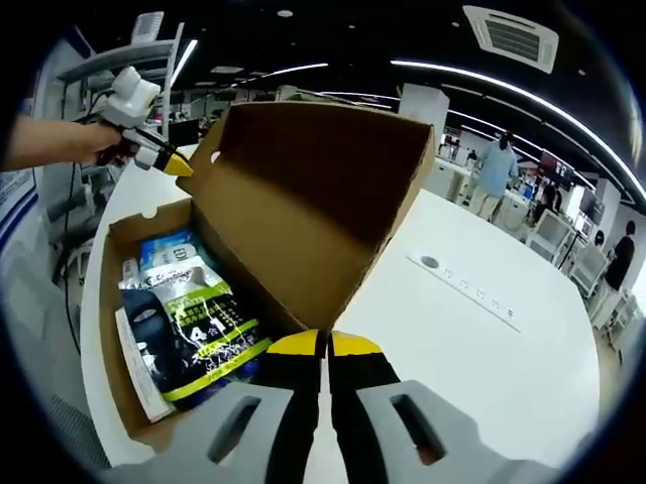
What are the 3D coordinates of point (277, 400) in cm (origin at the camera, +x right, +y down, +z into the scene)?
(-1.4, 5.0, 5.0)

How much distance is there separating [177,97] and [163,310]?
6900 millimetres

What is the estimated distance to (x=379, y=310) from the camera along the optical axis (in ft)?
0.908

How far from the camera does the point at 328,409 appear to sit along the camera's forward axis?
153mm

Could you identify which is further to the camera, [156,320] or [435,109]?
[435,109]

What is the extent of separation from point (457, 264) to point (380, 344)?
0.952ft

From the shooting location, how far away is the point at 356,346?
0.087 metres

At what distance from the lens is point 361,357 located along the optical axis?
0.079m

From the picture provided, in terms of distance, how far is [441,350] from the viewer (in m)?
0.221

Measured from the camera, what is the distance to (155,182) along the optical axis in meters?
0.577

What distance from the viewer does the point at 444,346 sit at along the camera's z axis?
22.6cm

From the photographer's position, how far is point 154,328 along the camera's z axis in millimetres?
126

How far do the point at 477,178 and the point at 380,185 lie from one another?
8.790ft

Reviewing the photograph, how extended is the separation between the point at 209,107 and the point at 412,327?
6.893 metres

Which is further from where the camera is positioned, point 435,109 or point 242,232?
point 435,109

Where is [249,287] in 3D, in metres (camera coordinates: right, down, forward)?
(-0.070, 0.047, 0.190)

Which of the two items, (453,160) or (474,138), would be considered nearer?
(453,160)

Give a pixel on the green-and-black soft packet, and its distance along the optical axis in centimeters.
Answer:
(197, 323), 15.0 centimeters
